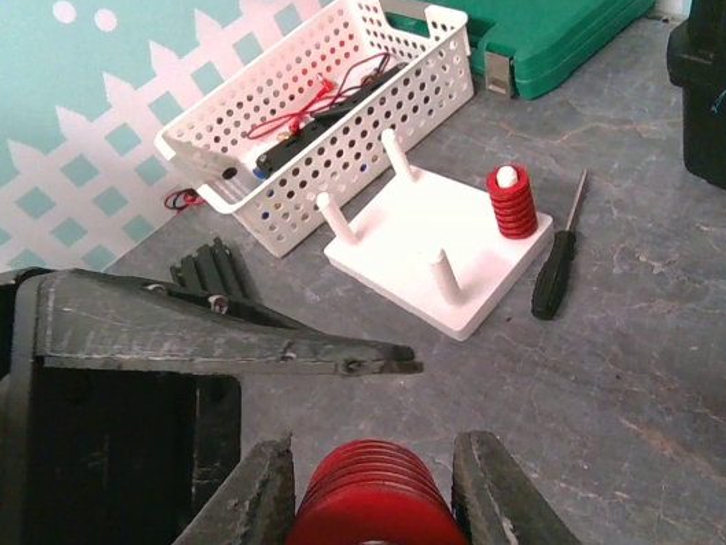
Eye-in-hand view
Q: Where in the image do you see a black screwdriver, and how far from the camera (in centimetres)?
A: <557, 256>, 38.7 cm
